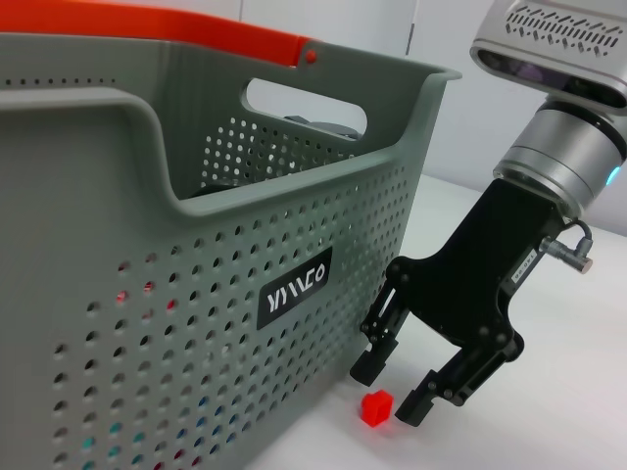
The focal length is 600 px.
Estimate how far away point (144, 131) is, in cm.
15.7
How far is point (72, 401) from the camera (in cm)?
18.2
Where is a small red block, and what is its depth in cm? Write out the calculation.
Position in the image: (374, 407)
Edges: (375, 427), (378, 391)
Span in the image = √((378 − 375)² + (427 − 391)²) = 36 px
Physical span ≈ 2.0 cm
Depth = focal length × physical span / span in the image = 600 × 2.0 / 36 = 33.3 cm
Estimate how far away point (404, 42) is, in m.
0.86
